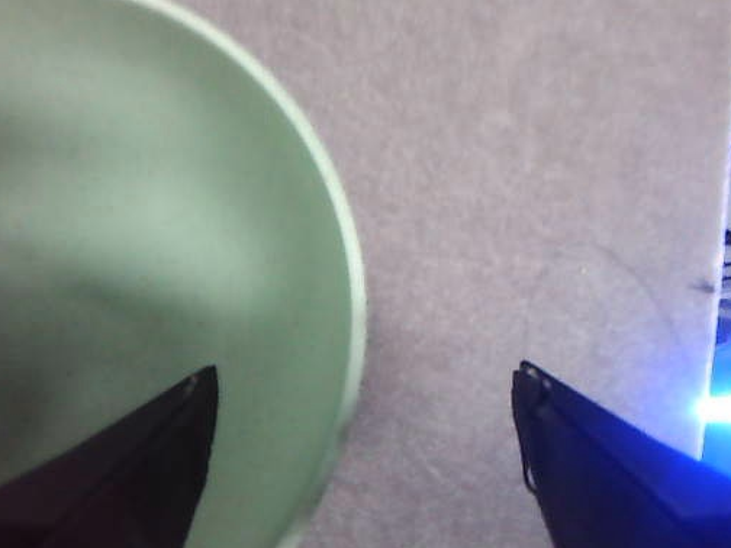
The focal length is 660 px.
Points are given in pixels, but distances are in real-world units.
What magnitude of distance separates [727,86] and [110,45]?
24.7 cm

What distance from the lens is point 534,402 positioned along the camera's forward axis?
120 millimetres

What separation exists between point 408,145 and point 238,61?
0.423 feet

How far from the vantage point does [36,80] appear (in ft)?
0.587

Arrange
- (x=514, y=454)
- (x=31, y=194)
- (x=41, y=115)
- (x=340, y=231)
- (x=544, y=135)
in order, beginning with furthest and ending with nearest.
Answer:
(x=544, y=135)
(x=514, y=454)
(x=31, y=194)
(x=41, y=115)
(x=340, y=231)

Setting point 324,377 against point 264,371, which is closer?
point 324,377

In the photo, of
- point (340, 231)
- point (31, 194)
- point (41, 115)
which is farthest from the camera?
point (31, 194)

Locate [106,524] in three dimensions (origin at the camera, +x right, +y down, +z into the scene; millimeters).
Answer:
(-34, 33, 88)

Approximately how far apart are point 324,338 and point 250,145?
0.182ft

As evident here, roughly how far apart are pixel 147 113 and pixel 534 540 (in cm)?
20.0

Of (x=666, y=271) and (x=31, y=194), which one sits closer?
(x=31, y=194)

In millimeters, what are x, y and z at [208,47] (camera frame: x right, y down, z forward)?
(-37, -54, 155)

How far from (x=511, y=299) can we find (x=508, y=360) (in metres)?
0.024

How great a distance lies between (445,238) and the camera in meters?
0.265

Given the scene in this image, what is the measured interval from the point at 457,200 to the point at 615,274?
7.0 cm

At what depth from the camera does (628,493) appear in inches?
3.52

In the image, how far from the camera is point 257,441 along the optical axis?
0.606 ft

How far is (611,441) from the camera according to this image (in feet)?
0.318

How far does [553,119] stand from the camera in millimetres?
276

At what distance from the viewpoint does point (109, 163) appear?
0.687 ft

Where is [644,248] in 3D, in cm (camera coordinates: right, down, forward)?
(11.3, -1.0, 26.7)

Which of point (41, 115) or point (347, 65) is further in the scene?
point (347, 65)

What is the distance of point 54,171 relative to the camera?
209mm
